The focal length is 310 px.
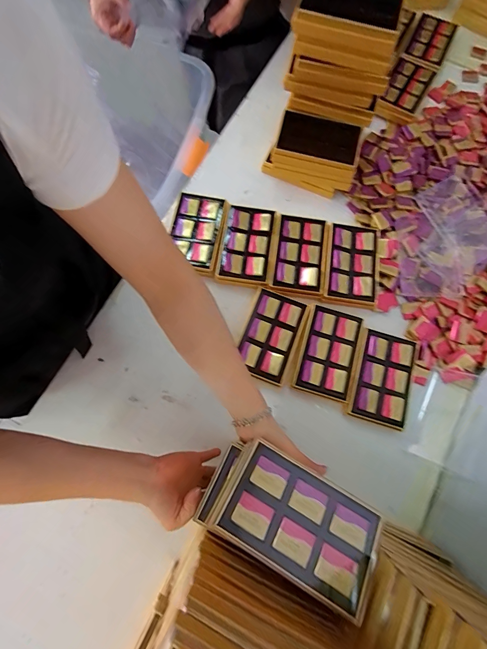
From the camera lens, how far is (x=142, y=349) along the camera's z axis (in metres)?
0.610

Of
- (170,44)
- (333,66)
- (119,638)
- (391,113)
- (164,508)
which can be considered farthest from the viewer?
(170,44)

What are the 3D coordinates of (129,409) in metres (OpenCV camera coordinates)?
(-0.208, 0.156, 0.573)

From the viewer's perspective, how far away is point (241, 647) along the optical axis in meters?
0.237

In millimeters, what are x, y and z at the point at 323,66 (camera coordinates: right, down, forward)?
(145, -468, 569)

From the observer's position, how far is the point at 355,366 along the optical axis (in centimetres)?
57.3

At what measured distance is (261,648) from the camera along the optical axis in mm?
246

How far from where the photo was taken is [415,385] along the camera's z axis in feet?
1.981

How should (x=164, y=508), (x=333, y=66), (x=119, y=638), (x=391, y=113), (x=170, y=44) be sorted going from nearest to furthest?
(x=164, y=508) → (x=119, y=638) → (x=333, y=66) → (x=391, y=113) → (x=170, y=44)

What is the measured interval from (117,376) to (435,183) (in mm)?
779

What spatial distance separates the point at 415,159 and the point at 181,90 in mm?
699

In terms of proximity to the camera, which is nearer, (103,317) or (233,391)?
(233,391)

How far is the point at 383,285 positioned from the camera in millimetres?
643

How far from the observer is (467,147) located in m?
0.723

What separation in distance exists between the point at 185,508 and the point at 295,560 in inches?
6.06

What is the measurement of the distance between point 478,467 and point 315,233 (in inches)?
19.84

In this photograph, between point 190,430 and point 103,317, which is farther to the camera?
point 103,317

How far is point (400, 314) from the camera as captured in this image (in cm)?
63.9

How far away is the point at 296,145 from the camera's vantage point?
24.92 inches

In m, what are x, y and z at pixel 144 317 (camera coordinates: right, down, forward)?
(-0.195, -0.014, 0.620)

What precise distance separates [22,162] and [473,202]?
784 millimetres

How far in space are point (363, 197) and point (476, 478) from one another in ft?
1.880

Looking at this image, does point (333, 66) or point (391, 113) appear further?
point (391, 113)
